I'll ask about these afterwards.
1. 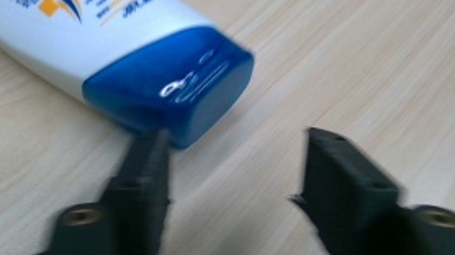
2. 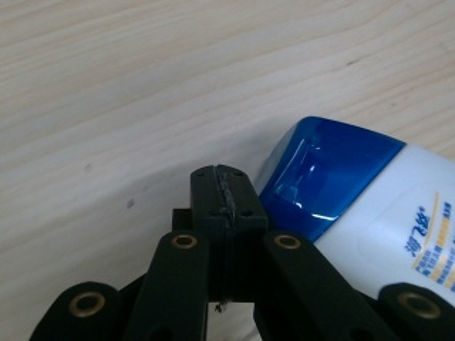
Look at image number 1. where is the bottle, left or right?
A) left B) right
A) left
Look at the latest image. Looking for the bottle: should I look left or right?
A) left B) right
B) right
